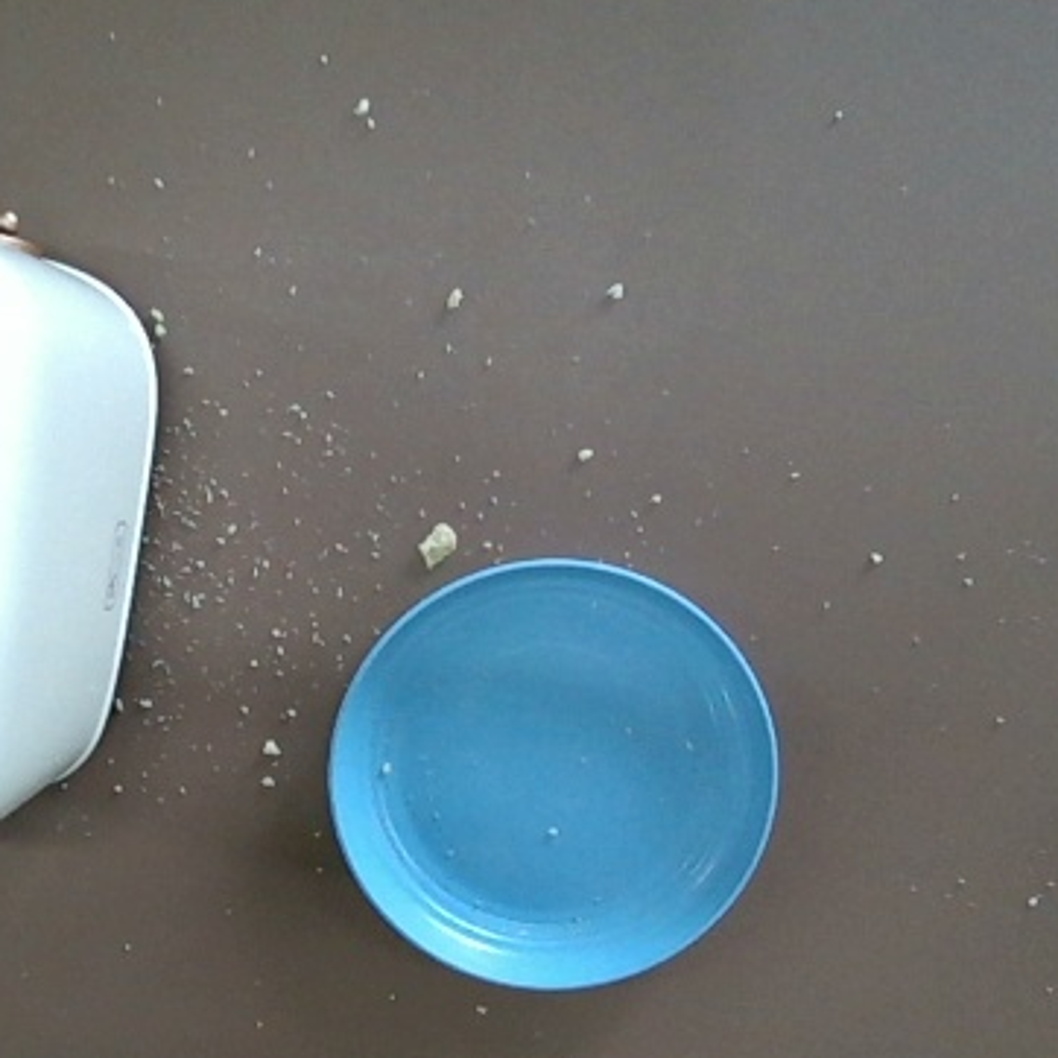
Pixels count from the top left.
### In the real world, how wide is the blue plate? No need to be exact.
196mm

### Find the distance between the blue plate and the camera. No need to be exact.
517mm

